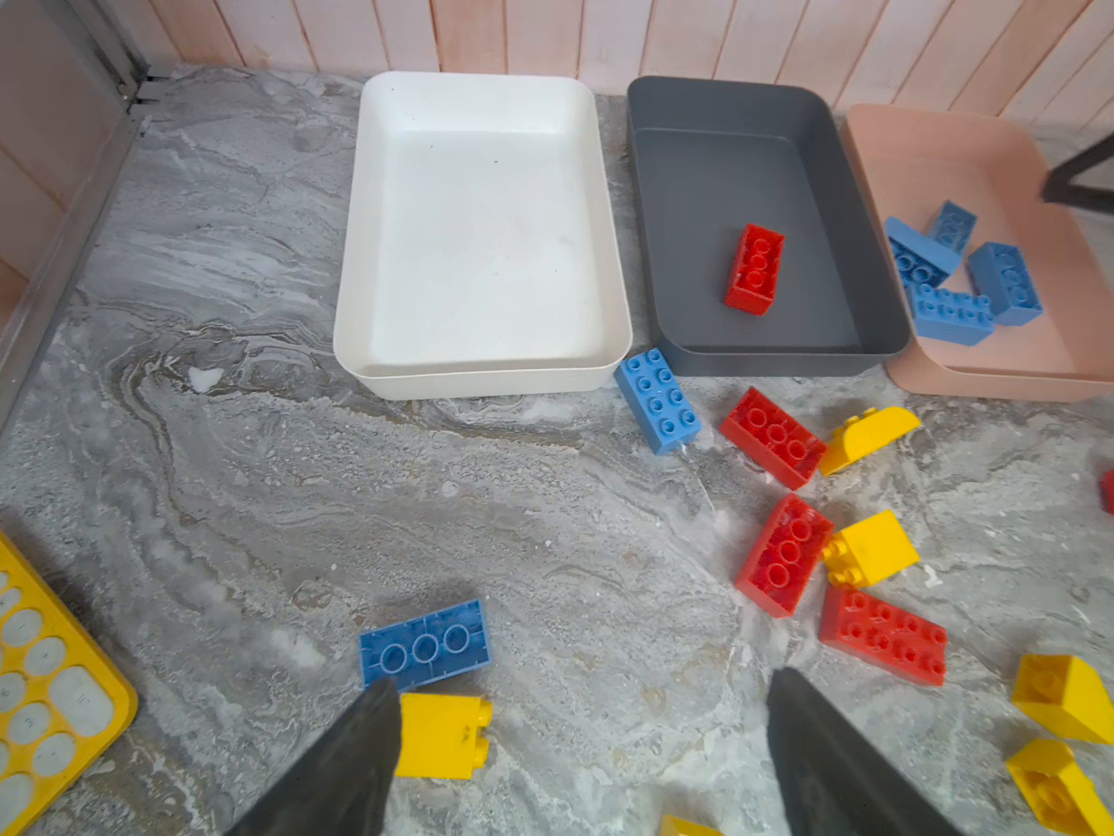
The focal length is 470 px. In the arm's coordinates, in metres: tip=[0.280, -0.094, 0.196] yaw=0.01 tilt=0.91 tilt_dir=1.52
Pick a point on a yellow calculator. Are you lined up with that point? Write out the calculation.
Yellow calculator: pixel (34, 701)
Going straight down, the gripper lands at: (550, 682)
Gap right in the picture ~ -0.252 m
Gap up in the picture ~ -0.005 m
Picture right, in the arm's axes = (cos(yaw), sin(yaw)) = (cos(0.01), sin(0.01)) = (1.000, 0.010)
Picture up, in the arm's axes = (-sin(yaw), cos(yaw)) = (-0.010, 1.000)
Move = gap right * picture right + gap up * picture up = -0.252 * (1.000, 0.010) + (-0.005) * (-0.010, 1.000) = (-0.252, -0.008) m
Goal = tip + move = (0.280, -0.094) + (-0.252, -0.008) = (0.028, -0.102) m
Distance to move = sqrt((-0.252)**2 + (-0.008)**2) = 0.252 m
Lined up (within 0.02 m)? 0.252 >= 0.02, so no
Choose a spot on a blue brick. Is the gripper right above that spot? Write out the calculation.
Blue brick: pixel (428, 648)
Going straight down, the gripper lands at: (550, 682)
Gap right in the picture ~ -0.064 m
Gap up in the picture ~ 0.016 m
Picture right, in the arm's axes = (cos(yaw), sin(yaw)) = (cos(0.01), sin(0.01)) = (1.000, 0.010)
Picture up, in the arm's axes = (-sin(yaw), cos(yaw)) = (-0.010, 1.000)
Move = gap right * picture right + gap up * picture up = -0.064 * (1.000, 0.010) + 0.016 * (-0.010, 1.000) = (-0.064, 0.015) m
Goal = tip + move = (0.280, -0.094) + (-0.064, 0.015) = (0.216, -0.079) m
Distance to move = sqrt((-0.064)**2 + 0.015**2) = 0.066 m
Lined up (within 0.02 m)? 0.066 >= 0.02, so no
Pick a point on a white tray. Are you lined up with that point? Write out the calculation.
White tray: pixel (480, 291)
Going straight down, the gripper lands at: (550, 682)
Gap right in the picture ~ -0.061 m
Gap up in the picture ~ 0.249 m
Picture right, in the arm's axes = (cos(yaw), sin(yaw)) = (cos(0.01), sin(0.01)) = (1.000, 0.010)
Picture up, in the arm's axes = (-sin(yaw), cos(yaw)) = (-0.010, 1.000)
Move = gap right * picture right + gap up * picture up = -0.061 * (1.000, 0.010) + 0.249 * (-0.010, 1.000) = (-0.063, 0.248) m
Goal = tip + move = (0.280, -0.094) + (-0.063, 0.248) = (0.217, 0.154) m
Distance to move = sqrt((-0.063)**2 + 0.248**2) = 0.256 m
Lined up (within 0.02 m)? 0.256 >= 0.02, so no
